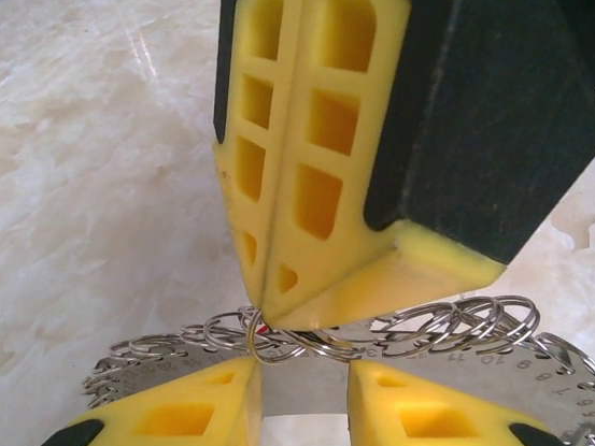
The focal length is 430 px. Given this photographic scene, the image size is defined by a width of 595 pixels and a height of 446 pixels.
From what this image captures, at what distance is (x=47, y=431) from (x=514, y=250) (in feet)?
0.776

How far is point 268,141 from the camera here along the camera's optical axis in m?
0.069

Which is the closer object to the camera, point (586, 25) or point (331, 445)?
point (586, 25)

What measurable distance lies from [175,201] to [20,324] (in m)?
0.119

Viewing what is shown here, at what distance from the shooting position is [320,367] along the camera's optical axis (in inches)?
5.01

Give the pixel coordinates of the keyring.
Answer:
(438, 329)

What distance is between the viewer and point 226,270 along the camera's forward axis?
262 mm

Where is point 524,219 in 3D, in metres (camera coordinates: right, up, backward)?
(0.035, 0.001, -0.065)

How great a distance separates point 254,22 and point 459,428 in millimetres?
75

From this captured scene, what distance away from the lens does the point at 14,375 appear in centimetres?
22.9

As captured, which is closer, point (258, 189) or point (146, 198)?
point (258, 189)

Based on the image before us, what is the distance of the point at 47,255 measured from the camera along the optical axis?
277mm

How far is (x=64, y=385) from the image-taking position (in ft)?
0.737

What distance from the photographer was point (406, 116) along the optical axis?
1.82 inches

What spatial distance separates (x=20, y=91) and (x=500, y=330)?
0.447m

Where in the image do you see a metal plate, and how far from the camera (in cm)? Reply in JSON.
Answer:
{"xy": [513, 383], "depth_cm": 12.5}

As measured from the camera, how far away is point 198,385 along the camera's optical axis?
77 millimetres

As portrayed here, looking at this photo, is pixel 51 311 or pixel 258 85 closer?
pixel 258 85

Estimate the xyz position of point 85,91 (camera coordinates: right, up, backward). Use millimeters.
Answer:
(-194, 120, -388)
